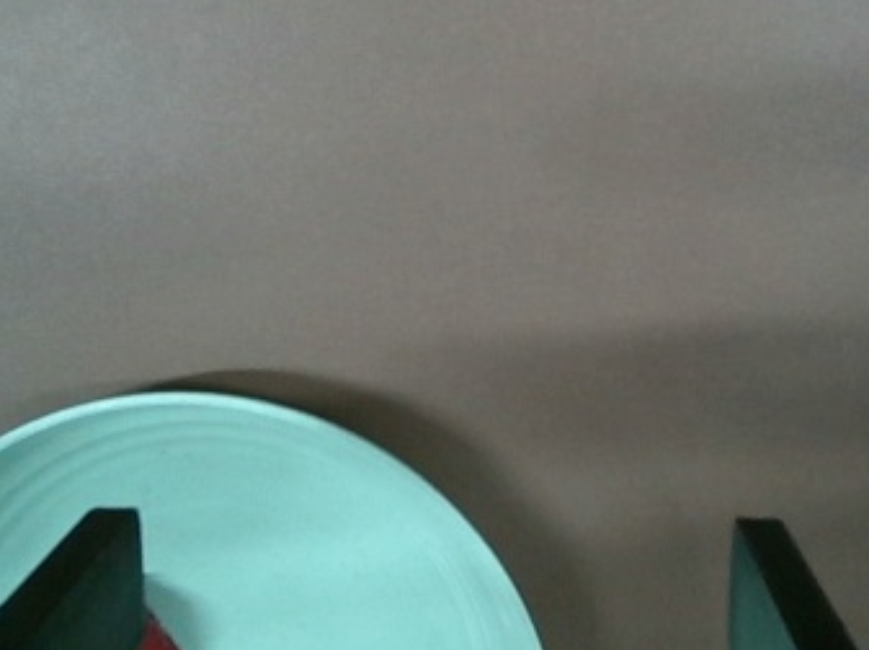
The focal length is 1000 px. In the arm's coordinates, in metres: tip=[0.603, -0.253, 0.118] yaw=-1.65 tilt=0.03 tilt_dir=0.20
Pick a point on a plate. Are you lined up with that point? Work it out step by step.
Plate: pixel (393, 594)
Where the gripper would land: (468, 385)
Offset right in the image ≈ -0.022 m
Offset up in the image ≈ -0.059 m
Image right, in the arm's axes = (cos(yaw), sin(yaw)) = (cos(-1.65), sin(-1.65)) = (-0.079, -0.997)
Image up, in the arm's axes = (-sin(yaw), cos(yaw)) = (0.997, -0.079)
Move = offset right × image right + offset up × image up = -0.022 × (-0.079, -0.997) + (-0.059) × (0.997, -0.079) = (-0.057, 0.027) m
Goal = tip + move = (0.603, -0.253) + (-0.057, 0.027) = (0.546, -0.226) m
Distance to move = √((-0.057)² + 0.027²) = 0.063 m
Lined up (within 0.02 m)? 0.063 ≥ 0.02, so no
